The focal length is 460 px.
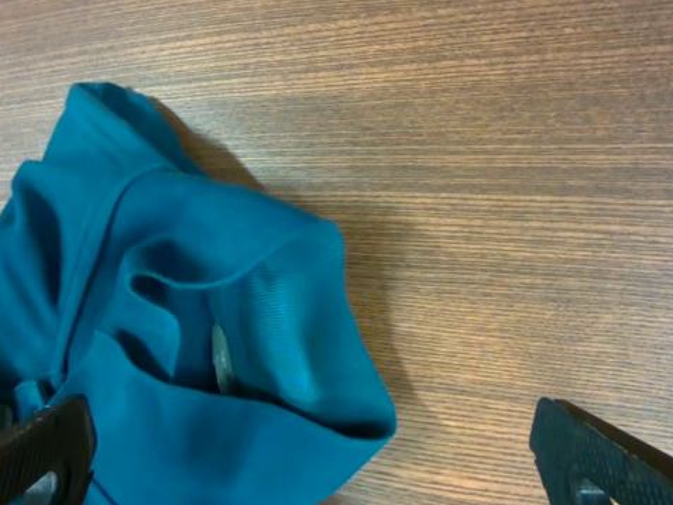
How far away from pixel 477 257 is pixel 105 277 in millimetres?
178

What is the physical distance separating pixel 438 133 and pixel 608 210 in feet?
0.284

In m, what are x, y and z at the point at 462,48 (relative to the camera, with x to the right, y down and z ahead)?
(0.063, -0.102, 0.229)

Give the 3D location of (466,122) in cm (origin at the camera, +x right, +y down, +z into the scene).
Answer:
(6.4, -6.5, 22.8)

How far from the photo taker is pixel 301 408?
0.191 meters

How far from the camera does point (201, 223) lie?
0.193 m

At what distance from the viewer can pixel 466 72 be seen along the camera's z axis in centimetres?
22.9

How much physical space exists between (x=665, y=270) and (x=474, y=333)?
8.7 cm

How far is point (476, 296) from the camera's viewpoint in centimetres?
22.6

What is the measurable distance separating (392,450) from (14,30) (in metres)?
0.360

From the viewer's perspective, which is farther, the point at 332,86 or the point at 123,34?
the point at 123,34

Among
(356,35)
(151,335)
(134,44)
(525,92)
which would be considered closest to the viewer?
(151,335)

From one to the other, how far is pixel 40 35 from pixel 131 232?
0.193m

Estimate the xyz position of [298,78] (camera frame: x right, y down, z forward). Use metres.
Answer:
(-0.021, -0.096, 0.250)

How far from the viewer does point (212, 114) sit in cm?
26.3

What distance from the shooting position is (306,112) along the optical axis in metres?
0.249

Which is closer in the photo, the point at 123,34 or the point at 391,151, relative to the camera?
the point at 391,151

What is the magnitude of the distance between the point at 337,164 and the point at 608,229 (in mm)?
133

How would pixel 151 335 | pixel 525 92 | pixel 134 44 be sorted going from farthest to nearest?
pixel 134 44, pixel 525 92, pixel 151 335

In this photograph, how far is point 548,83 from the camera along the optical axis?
8.64 inches

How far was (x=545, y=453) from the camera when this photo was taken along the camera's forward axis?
9.3cm

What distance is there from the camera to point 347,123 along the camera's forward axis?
243mm

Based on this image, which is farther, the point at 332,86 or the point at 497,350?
the point at 332,86
